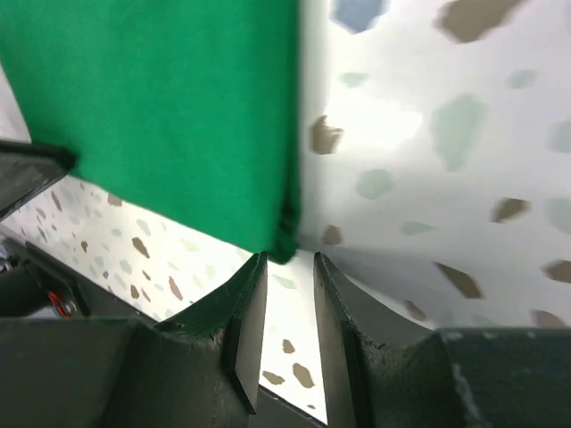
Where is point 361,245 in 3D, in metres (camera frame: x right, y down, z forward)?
(0.027, 0.010, 0.139)

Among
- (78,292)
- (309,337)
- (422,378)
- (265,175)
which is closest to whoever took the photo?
(422,378)

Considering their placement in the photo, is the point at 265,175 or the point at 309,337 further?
the point at 309,337

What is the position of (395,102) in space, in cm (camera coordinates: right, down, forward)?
(3.2, -3.6, 10.8)

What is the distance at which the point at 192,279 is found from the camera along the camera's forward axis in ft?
0.764

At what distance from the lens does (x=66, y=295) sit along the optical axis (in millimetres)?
399

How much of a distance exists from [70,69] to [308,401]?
23.4 centimetres

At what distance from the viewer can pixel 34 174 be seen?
0.220 metres

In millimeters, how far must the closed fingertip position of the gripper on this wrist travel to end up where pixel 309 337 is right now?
58

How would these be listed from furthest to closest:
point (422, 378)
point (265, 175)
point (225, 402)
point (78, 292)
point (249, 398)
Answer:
point (78, 292) → point (265, 175) → point (249, 398) → point (225, 402) → point (422, 378)

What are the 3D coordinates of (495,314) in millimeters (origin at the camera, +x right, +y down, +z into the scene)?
(69, 32, 119)

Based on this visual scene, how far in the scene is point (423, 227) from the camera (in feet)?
0.395

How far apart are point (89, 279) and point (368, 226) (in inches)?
13.36

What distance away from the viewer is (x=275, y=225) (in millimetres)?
147

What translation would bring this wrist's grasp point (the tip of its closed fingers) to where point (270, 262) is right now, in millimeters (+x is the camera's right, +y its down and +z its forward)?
(-10, 4, 27)

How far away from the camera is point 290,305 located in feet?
0.601

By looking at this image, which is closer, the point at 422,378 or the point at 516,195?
the point at 422,378

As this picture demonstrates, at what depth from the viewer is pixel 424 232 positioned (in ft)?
0.397

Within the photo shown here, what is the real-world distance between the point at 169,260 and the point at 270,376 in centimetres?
10.3

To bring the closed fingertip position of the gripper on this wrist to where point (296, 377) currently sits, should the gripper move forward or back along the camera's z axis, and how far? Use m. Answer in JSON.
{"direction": "forward", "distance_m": 0.061}

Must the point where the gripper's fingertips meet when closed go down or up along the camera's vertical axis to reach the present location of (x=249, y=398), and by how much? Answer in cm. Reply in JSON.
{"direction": "down", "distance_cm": 3.0}

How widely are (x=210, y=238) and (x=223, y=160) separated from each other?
6.6 centimetres

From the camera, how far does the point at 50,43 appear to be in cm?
18.7

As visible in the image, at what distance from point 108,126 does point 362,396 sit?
0.190m

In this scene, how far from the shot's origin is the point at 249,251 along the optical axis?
16.3 cm

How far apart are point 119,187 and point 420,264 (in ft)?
0.588

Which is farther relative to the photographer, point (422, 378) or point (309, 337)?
point (309, 337)
